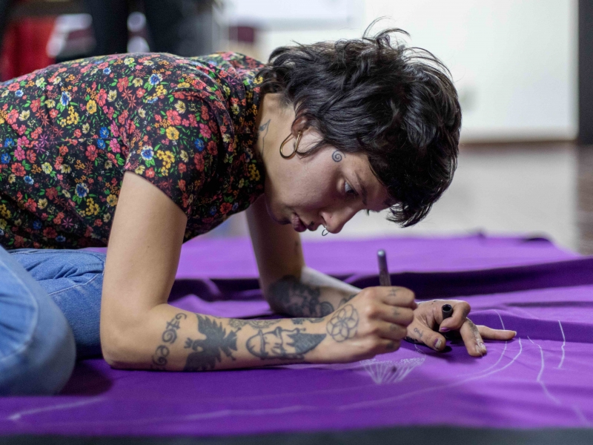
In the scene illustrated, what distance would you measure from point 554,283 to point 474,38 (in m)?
5.33

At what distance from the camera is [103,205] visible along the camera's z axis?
1.08m

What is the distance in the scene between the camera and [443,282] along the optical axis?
60.1 inches

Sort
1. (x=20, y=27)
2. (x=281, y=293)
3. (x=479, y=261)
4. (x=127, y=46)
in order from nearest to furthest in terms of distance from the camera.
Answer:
1. (x=281, y=293)
2. (x=479, y=261)
3. (x=127, y=46)
4. (x=20, y=27)

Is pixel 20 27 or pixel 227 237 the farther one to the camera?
pixel 20 27

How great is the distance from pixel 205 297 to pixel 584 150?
17.0 feet

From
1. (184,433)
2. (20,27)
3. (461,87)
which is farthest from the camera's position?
(461,87)

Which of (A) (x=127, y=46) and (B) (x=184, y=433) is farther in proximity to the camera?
(A) (x=127, y=46)

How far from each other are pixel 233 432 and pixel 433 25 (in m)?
6.19

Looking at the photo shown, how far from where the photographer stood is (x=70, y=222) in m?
1.14

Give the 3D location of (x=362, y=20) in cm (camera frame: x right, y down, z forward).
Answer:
(66, -203, 612)

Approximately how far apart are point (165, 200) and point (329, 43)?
17.7 inches

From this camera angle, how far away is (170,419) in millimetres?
737

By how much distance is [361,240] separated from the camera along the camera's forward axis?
2.35 m

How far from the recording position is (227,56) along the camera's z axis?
1.19 meters

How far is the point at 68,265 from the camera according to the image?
110cm

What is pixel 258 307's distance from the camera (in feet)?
4.85

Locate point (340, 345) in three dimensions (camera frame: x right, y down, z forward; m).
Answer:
(0.06, 0.17, 0.85)

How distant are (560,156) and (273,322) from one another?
5.07 meters

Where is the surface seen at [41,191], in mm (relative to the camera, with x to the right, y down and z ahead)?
(-455, -55, 1089)

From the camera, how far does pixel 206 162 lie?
0.92 meters

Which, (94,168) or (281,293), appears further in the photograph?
(281,293)

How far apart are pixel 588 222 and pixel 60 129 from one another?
2.17 m
